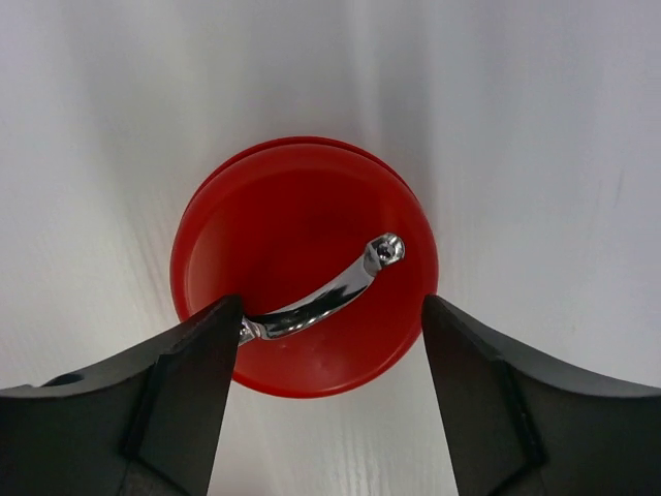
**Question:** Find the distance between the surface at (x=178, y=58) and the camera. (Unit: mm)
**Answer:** approximately 146 millimetres

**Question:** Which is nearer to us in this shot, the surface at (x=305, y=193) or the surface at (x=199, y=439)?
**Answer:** the surface at (x=199, y=439)

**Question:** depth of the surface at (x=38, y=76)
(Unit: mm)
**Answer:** approximately 143 millimetres

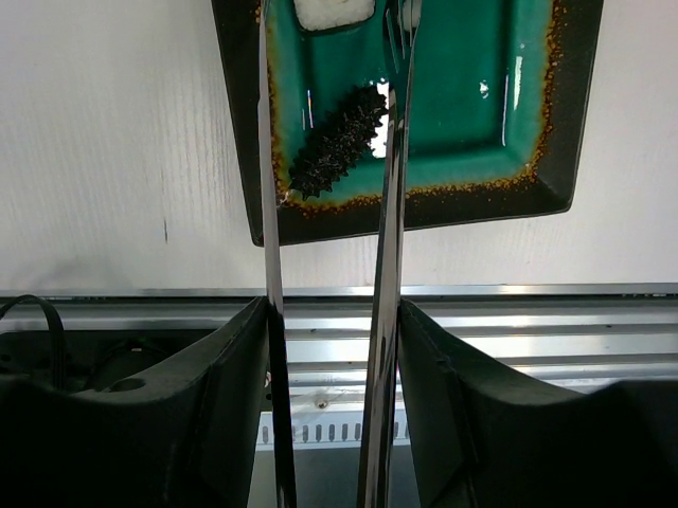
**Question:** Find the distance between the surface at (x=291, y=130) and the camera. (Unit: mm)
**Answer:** approximately 238 millimetres

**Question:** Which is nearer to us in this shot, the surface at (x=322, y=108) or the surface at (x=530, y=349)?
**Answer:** the surface at (x=322, y=108)

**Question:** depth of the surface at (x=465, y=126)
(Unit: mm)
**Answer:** approximately 252 millimetres

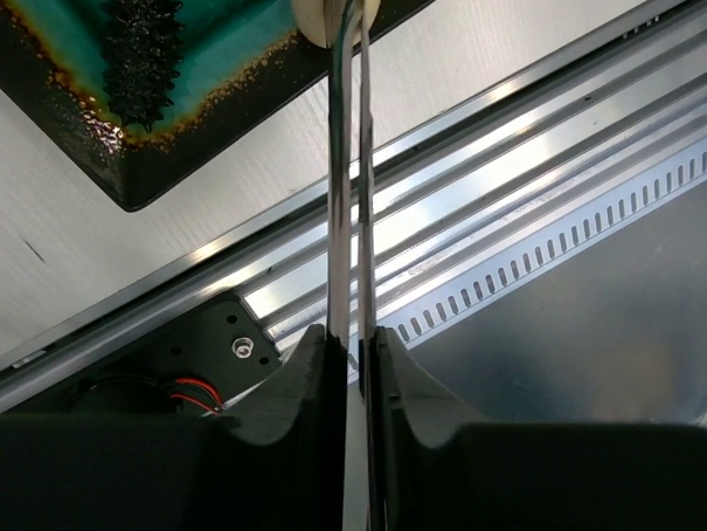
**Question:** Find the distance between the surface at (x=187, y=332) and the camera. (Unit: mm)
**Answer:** approximately 288 millimetres

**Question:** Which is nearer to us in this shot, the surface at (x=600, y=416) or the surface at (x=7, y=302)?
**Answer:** the surface at (x=7, y=302)

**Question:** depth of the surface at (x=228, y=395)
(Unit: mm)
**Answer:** approximately 317 millimetres

